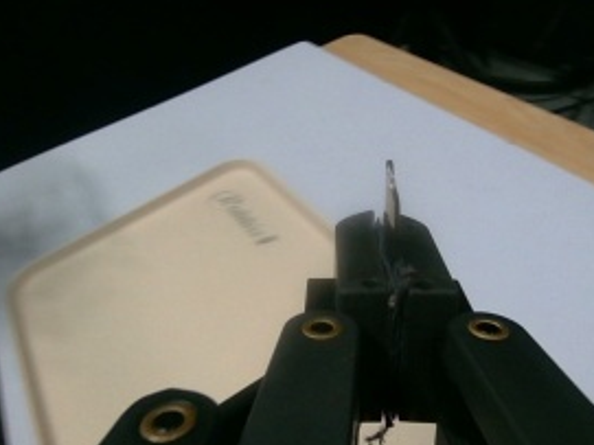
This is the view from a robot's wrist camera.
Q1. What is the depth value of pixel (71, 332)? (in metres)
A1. 0.40

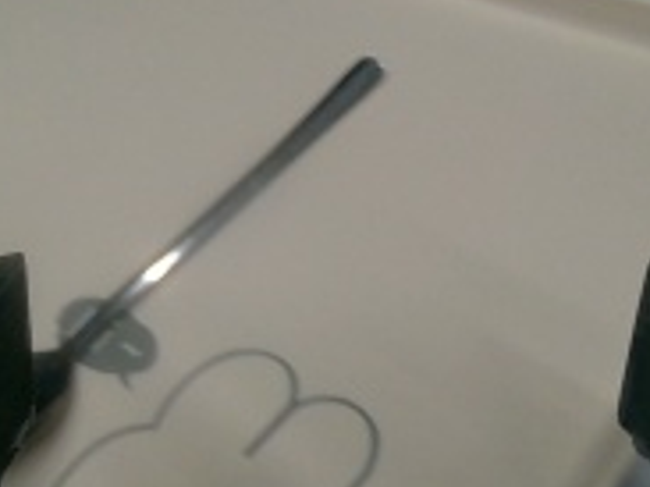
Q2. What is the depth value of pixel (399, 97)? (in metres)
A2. 0.24

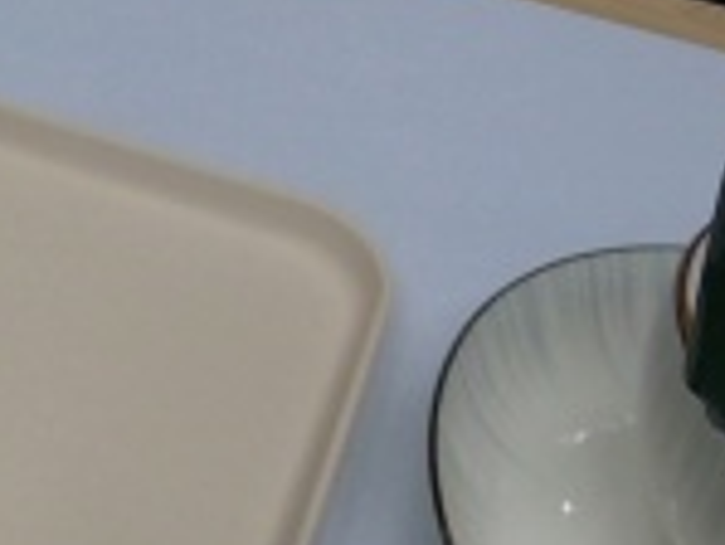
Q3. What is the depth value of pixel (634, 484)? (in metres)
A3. 0.24

